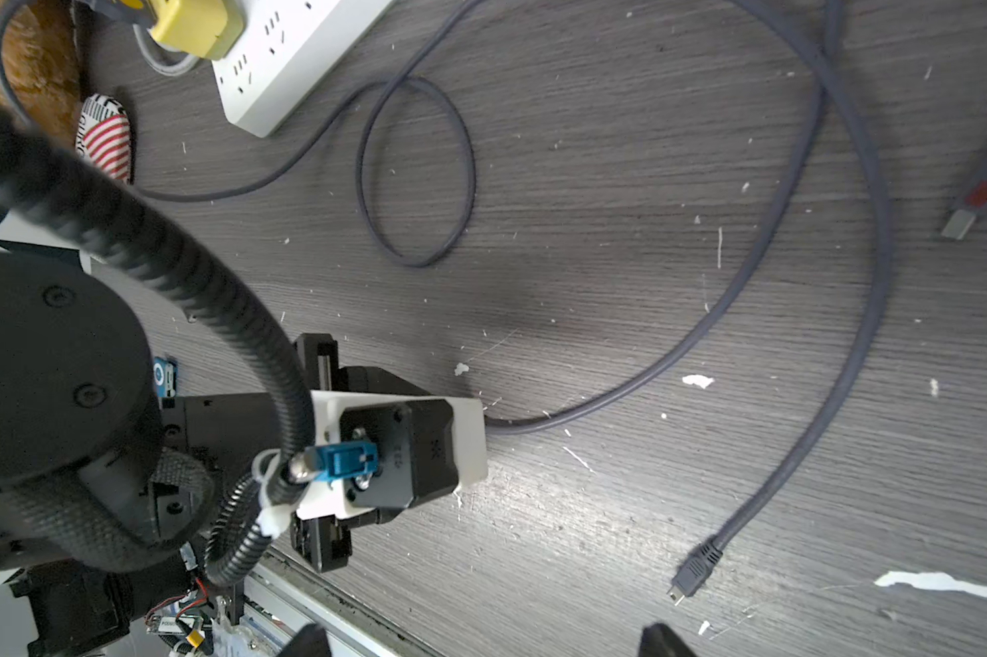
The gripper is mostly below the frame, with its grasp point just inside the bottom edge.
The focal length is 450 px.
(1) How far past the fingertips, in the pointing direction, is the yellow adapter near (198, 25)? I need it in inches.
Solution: around 11.7 inches
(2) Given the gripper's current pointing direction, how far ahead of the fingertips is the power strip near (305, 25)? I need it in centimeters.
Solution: around 28.8 centimeters
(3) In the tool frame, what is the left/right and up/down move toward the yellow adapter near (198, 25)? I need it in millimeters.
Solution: 195 millimeters left; 157 millimeters up
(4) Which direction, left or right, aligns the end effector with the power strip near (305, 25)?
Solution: left
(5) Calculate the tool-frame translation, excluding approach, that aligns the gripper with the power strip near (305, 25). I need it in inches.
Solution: 4.8 inches left; 6.1 inches up
